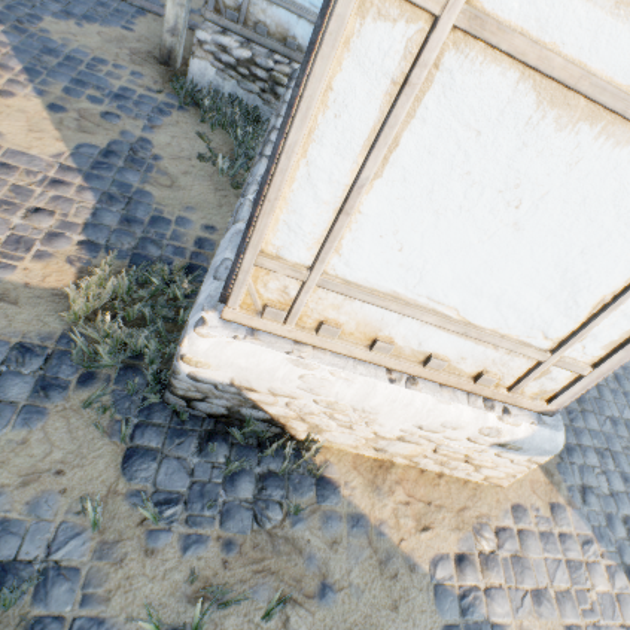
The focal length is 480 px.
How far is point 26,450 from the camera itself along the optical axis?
3683 millimetres

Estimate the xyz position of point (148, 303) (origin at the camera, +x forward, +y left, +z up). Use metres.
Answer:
(4.53, 1.45, 0.13)

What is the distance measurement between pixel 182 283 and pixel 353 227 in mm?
2526

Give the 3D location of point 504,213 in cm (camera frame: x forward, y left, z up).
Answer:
(267, -113, 61)

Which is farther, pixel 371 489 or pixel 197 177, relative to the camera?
pixel 197 177

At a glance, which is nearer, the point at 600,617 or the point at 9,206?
the point at 600,617

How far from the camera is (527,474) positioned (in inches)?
194

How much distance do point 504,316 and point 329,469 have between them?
6.69ft

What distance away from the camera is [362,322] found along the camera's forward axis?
3.54m

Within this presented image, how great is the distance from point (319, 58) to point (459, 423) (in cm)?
300

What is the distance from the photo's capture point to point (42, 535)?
342 cm

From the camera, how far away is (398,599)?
3.82m

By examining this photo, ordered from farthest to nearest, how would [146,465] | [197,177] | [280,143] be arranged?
[197,177] > [146,465] > [280,143]

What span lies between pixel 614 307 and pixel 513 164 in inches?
55.7

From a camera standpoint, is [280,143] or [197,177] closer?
[280,143]

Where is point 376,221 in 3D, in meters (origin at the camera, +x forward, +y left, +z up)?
(2.84, -0.38, 0.58)

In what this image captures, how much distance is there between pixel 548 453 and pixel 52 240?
4.97 m

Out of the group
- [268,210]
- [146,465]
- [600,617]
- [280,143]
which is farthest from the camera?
[600,617]

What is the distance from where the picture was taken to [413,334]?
3576 mm

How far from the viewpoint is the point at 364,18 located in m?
2.02

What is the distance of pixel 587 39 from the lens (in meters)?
1.92

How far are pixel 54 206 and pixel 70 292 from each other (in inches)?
53.2

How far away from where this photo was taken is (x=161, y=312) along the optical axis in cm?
461
